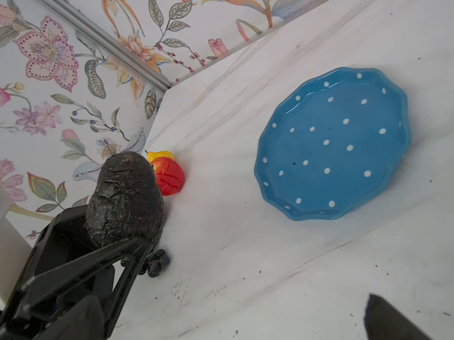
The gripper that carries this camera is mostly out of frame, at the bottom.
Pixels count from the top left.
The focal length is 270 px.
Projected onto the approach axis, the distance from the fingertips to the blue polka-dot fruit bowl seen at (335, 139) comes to 10 inches.
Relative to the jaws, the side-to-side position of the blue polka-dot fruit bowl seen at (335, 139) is 5 inches to the right.
